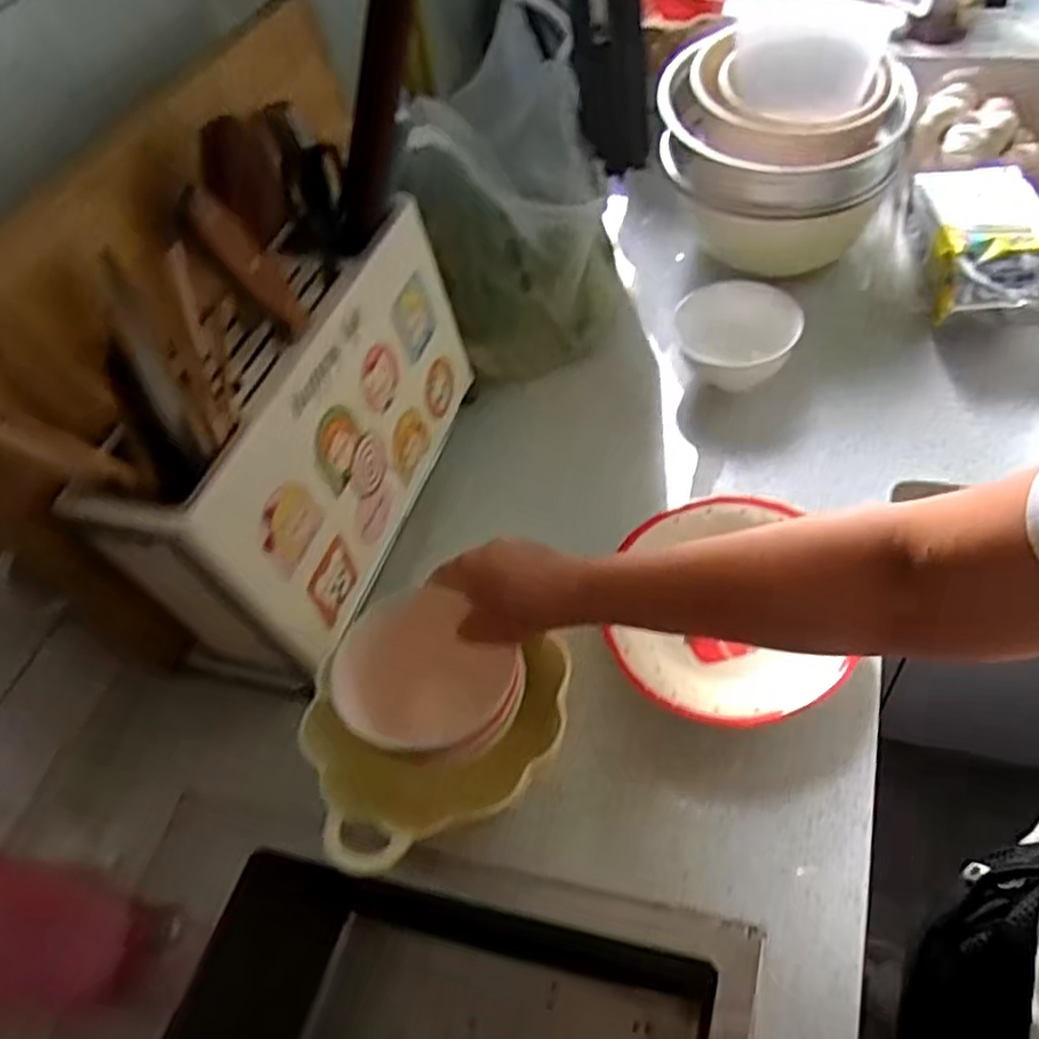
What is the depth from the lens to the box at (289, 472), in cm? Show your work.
Edges: (82, 539), (418, 207)
True size across the view ≈ 38.8 cm
Apparent size = √((418 - 82)² + (539 - 207)²) = 472 px
Focal length ≈ 770 px
Distance = focal length × true size / apparent size = 770 × 38.8 / 472 = 63.3 cm
